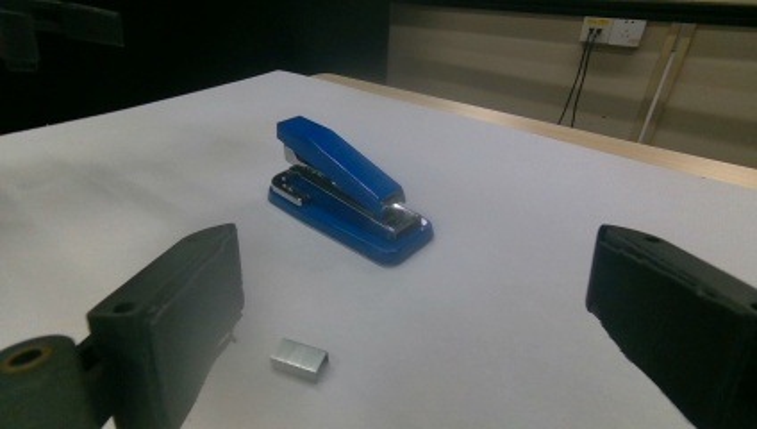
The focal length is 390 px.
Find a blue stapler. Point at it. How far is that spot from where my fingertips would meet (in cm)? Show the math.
Where the fingertips would meet: pixel (408, 236), depth ~ 11.2 cm
Blue stapler: pixel (334, 192), depth ~ 27.1 cm
Ahead = object depth - fingertip depth = 27.1 - 11.2 = 15.9 cm
Right of the fingertips ~ -3.9 cm
Down from the fingertips ~ -2.2 cm
Total distance = sqrt(ahead**2 + right**2 + down**2) = sqrt(15.9**2 + (-3.9)**2 + (-2.2)**2) = 16.5 cm
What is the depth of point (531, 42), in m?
1.36
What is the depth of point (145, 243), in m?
0.26
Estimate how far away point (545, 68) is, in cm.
136.9
